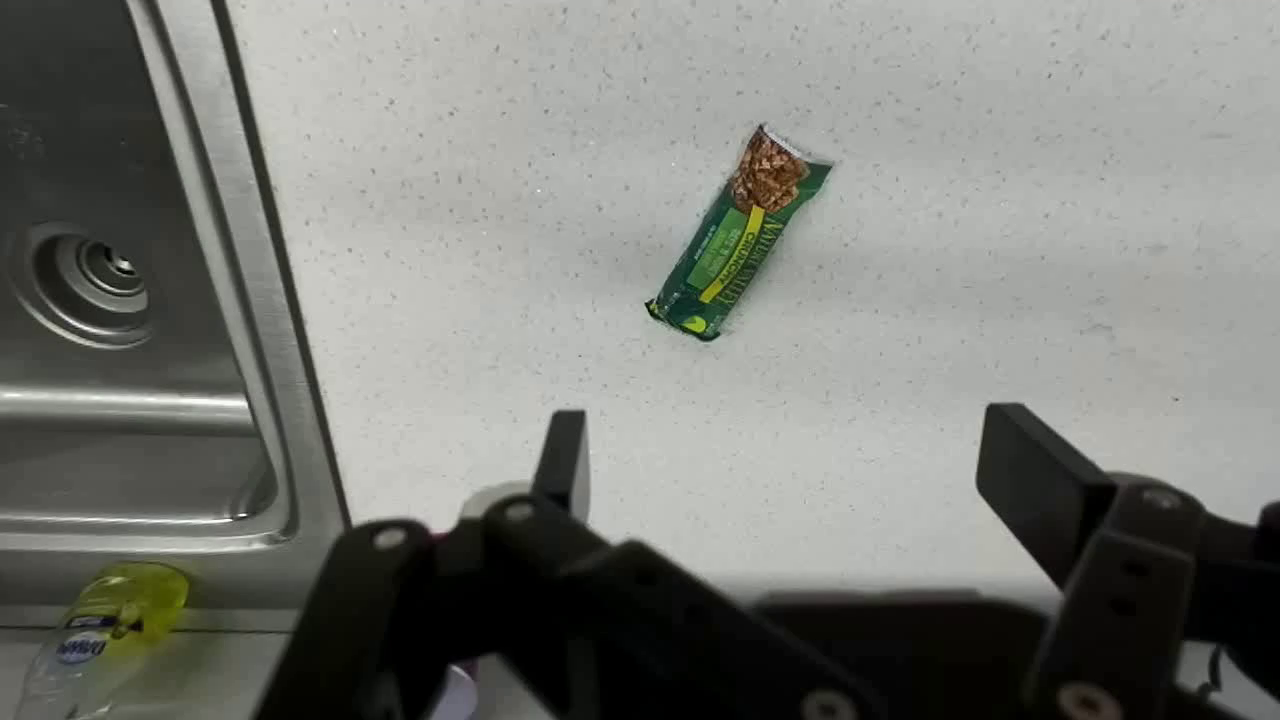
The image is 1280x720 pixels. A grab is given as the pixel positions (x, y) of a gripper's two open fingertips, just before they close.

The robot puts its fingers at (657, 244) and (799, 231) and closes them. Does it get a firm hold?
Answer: Yes

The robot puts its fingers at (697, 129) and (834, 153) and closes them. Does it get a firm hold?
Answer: No

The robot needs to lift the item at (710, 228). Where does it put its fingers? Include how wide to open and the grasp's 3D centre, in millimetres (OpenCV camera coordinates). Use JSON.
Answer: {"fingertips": [[683, 213], [772, 258]], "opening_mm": 62, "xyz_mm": [49, -69, 434]}

